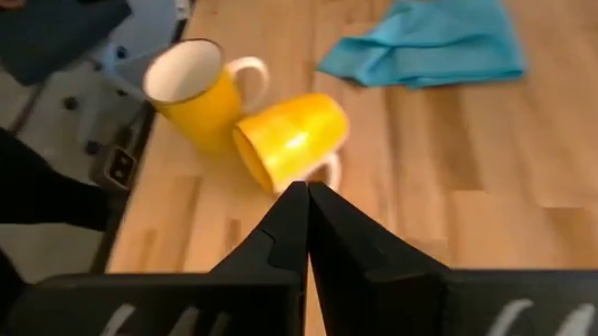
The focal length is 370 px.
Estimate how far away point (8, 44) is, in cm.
134.1
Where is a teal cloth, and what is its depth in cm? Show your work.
Pixel: (442, 42)
Edge pixels: (331, 49), (513, 33)
Size in the image = √((513 - 331)² + (49 - 33)²) = 183 px
True size ≈ 22.3 cm
Depth = focal length · true size / size in the image = 370 · 22.3 / 183 = 45.1 cm
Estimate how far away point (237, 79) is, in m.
0.531
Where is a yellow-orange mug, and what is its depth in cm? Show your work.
Pixel: (289, 139)
Edge pixels: (237, 145), (345, 141)
Size in the image = √((345 - 237)² + (145 - 141)²) = 108 px
True size ≈ 11.0 cm
Depth = focal length · true size / size in the image = 370 · 11.0 / 108 = 37.7 cm
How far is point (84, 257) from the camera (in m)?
1.303
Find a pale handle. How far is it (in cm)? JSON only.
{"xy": [247, 63], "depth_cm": 41.3}
